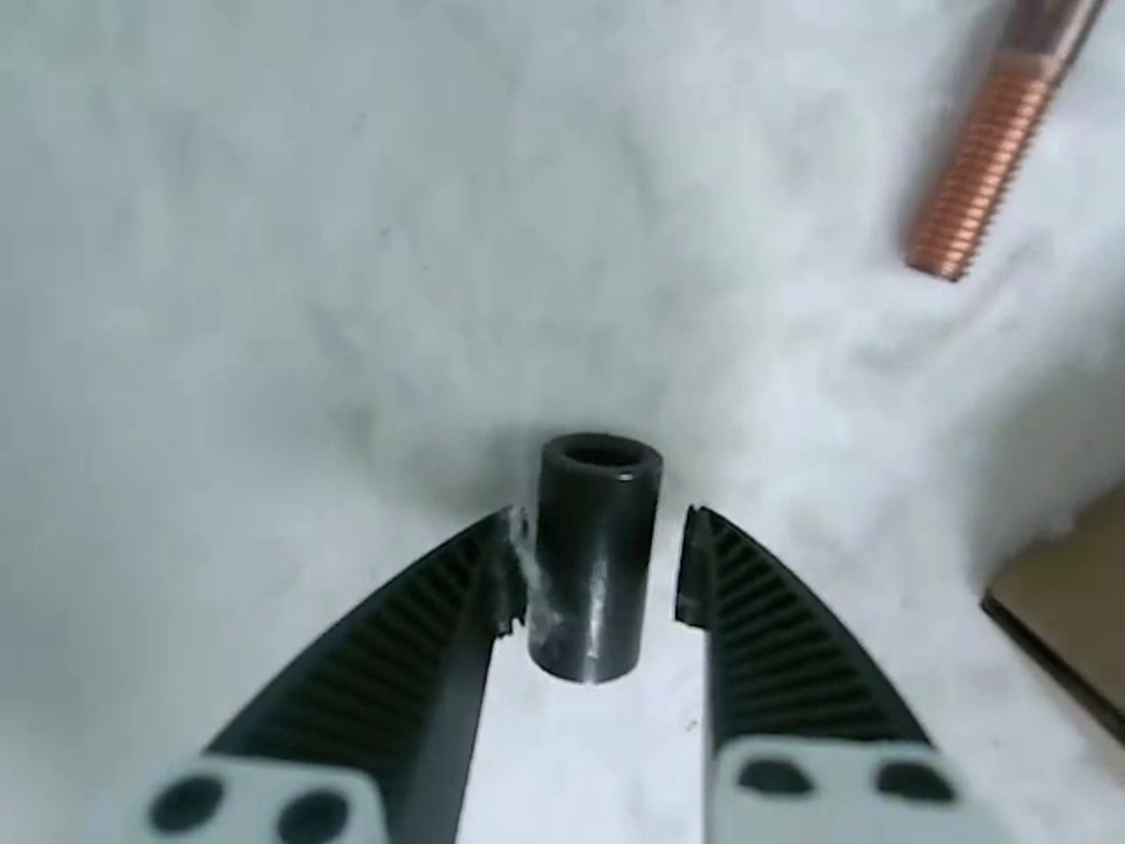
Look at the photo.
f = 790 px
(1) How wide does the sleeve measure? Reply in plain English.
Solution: About 0.02 m across.
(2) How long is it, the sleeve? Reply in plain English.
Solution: Approximately 0.04 m.
